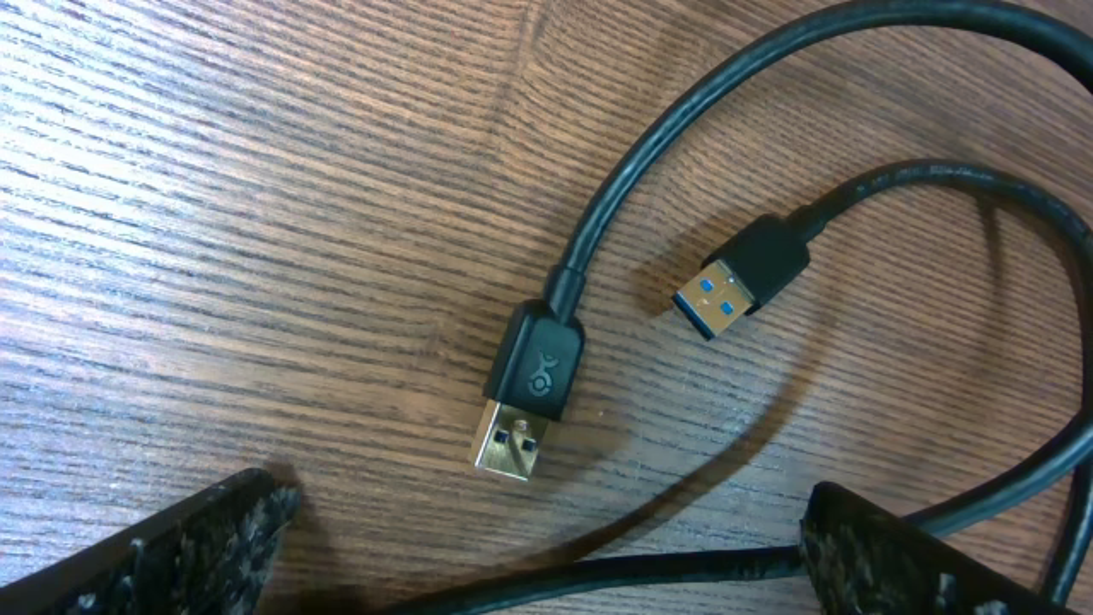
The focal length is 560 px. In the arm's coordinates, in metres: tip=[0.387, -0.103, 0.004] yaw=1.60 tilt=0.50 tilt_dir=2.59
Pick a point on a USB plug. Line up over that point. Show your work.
USB plug: at (760, 258)
Going straight down, the gripper lands at: (523, 480)
Offset right in the image: about 0.048 m
Offset up in the image: about 0.044 m
Image right, in the arm's axes = (cos(yaw), sin(yaw)) = (cos(1.60), sin(1.60)) = (-0.029, 1.000)
Image up, in the arm's axes = (-sin(yaw), cos(yaw)) = (-1.000, -0.029)
Move = offset right * image right + offset up * image up = 0.048 * (-0.029, 1.000) + 0.044 * (-1.000, -0.029) = (-0.045, 0.047) m
New position = tip + move = (0.387, -0.103) + (-0.045, 0.047) = (0.342, -0.056) m
Length of the move = sqrt((-0.045)^2 + 0.047^2) = 0.065 m
Already lined up (within 0.02 m)? 0.065 >= 0.02, so no
